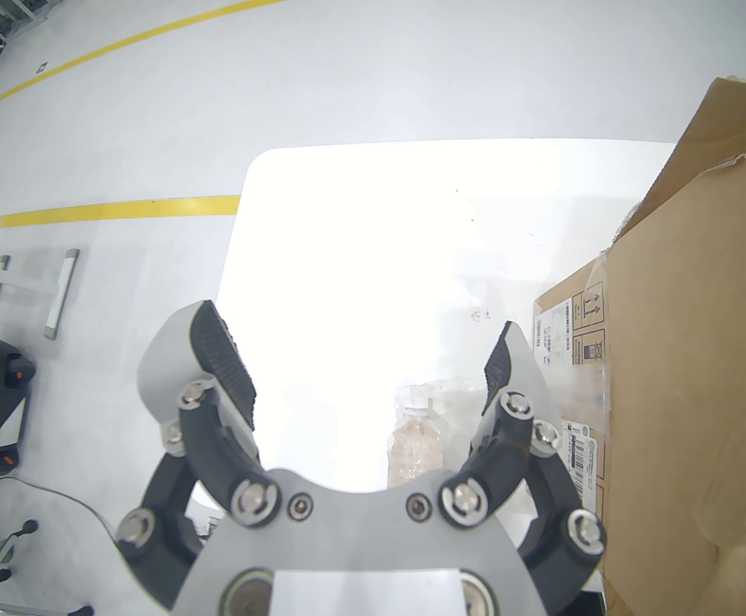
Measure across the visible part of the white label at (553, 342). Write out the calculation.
Real size ≈ 5.6 cm
Opposite edges: (553, 308), (553, 364)
Apparent size = 364 − 308 = 56 px
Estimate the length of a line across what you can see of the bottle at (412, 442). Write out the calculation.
Real size ≈ 6.2 cm
Opposite edges: (389, 442), (441, 442)
Apparent size = 441 − 389 = 52 px
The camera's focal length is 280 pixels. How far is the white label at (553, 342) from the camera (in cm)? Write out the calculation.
Distance from the camera = focal length × real size / apparent size = 280 × 5.6 / 56 = 28.0 cm
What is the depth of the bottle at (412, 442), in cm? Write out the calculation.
Distance from the camera = focal length × real size / apparent size = 280 × 6.2 / 52 = 33.4 cm
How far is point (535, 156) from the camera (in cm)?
42.5
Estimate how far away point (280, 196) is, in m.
0.48
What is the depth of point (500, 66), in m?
1.20
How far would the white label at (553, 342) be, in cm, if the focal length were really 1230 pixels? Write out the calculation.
Distance from the camera = focal length × real size / apparent size = 1230 × 5.6 / 56 = 123.0 cm
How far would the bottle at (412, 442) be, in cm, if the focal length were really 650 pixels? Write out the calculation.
Distance from the camera = focal length × real size / apparent size = 650 × 6.2 / 52 = 77.5 cm
